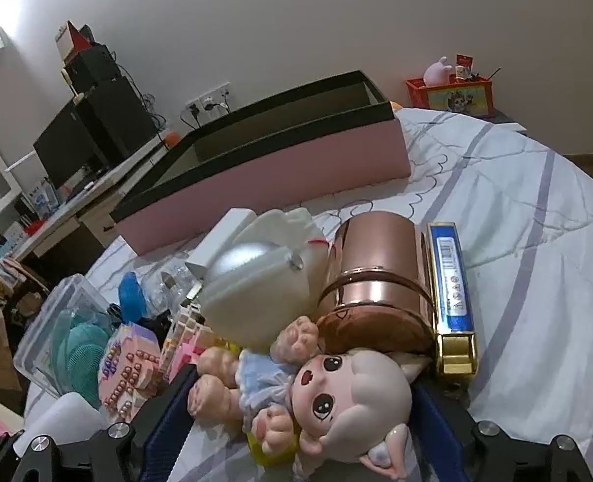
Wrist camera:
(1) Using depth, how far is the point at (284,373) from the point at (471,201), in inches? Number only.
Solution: 5.9
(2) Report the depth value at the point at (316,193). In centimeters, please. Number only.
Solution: 23.3
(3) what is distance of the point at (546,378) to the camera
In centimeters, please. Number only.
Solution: 7.4
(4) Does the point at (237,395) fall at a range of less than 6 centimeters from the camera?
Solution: No.
